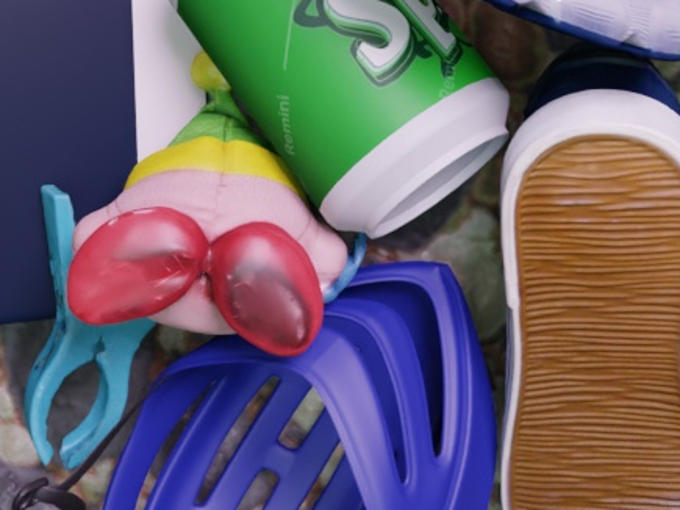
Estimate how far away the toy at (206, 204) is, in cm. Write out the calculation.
Edge pixels: (233, 98), (77, 318)
True size ≈ 11.0 cm
Size in pixels = √((233 - 77)² + (318 - 98)²) = 270 px
Focal length ≈ 1430 px
Depth = focal length · true size / size in pixels = 1430 · 11.0 / 270 = 58.3 cm
